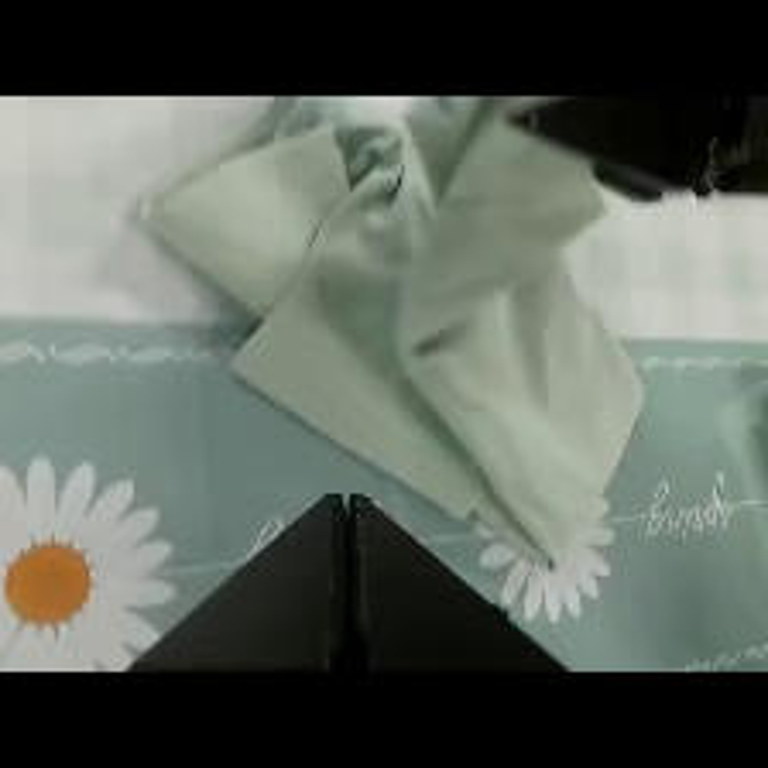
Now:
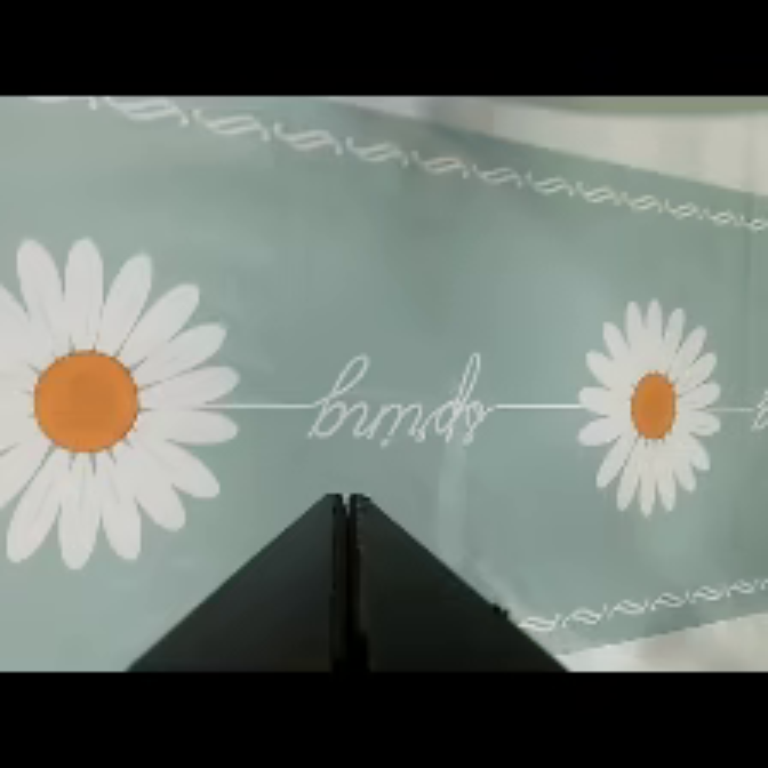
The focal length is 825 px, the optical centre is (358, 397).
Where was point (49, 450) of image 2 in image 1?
[19, 626]
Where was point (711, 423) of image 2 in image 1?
[605, 534]
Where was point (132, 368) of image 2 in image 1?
[83, 552]
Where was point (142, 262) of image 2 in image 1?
[86, 467]
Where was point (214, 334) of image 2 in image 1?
[148, 515]
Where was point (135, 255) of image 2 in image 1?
[81, 463]
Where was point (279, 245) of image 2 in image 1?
[197, 438]
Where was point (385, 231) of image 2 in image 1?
[285, 415]
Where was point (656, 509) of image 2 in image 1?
[563, 616]
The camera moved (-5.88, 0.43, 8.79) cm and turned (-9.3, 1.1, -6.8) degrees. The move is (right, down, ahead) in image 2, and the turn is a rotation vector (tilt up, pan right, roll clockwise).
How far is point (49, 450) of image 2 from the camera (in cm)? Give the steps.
Same point in image 1: (19, 626)
Lens distortion: small
Without the rotation = (19, 626) rotated by (9.3, -1.1, 6.8) degrees = (-7, 447)
Shift in x = -7 - 49 = -56 px
Pixels from centre = -7 - 358 = -365 px
Depth = (focal length · move right - pixels from centre · move ahead) / shift = (825 · (-5.88) - (-365) · 8.79) / (-56) = (-4851 - (-3208.35)) / (-56) = -1642.65 / (-56) = 29.3 cm
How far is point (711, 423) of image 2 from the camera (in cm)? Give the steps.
Same point in image 1: (605, 534)
Lens distortion: small
Without the rotation = (605, 534) rotated by (9.3, -1.1, 6.8) degrees = (574, 425)
Shift in x = 574 - 711 = -137 px
Pixels from centre = 574 - 358 = 216 px
Depth = (focal length · move right - pixels from centre · move ahead) / shift = (825 · (-5.88) - 216 · 8.79) / (-137) = (-4851 - 1898.64) / (-137) = -6749.64 / (-137) = 49.3 cm
